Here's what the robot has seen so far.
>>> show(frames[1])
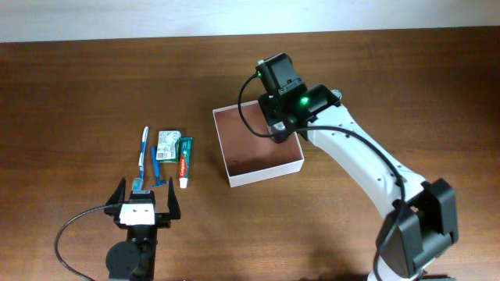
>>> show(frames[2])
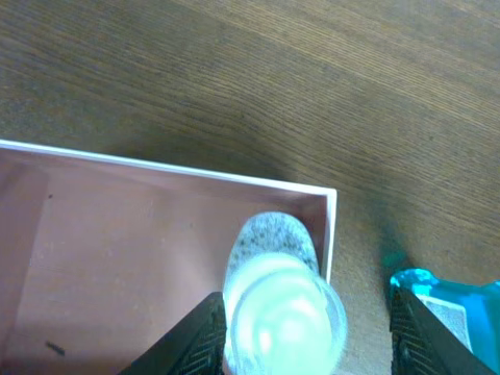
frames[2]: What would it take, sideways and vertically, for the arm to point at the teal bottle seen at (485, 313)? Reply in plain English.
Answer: Adjust 9.5 centimeters to the right and 5.7 centimeters down.
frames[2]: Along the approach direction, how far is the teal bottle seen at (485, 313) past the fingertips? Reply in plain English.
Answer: 5.5 centimeters from the fingertips.
